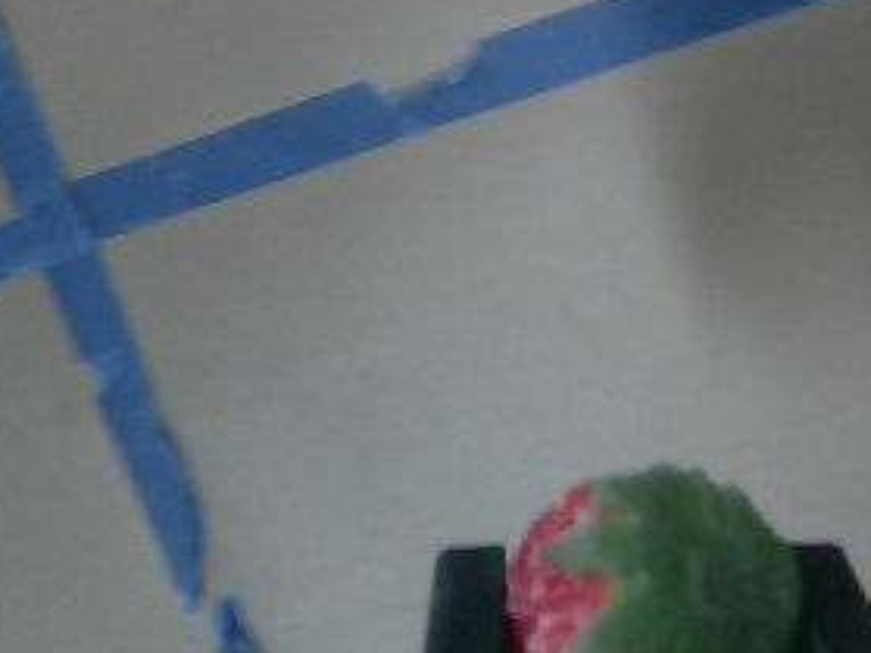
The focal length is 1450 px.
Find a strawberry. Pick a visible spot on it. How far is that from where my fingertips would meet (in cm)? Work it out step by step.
Where the fingertips would meet: at (641, 636), depth ≈ 16.0 cm
Strawberry: at (647, 579), depth ≈ 13.0 cm
Forward = object depth − fingertip depth = 13.0 − 16.0 = -3.0 cm
Right of the fingertips ≈ -0.2 cm
Down from the fingertips ≈ -1.6 cm
Distance = √(forward² + right² + down²) = √((-3.0)² + (-0.2)² + (-1.6)²) = 3.4 cm
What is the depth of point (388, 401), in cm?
21.5
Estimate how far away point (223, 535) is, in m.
0.223
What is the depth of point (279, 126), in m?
0.210
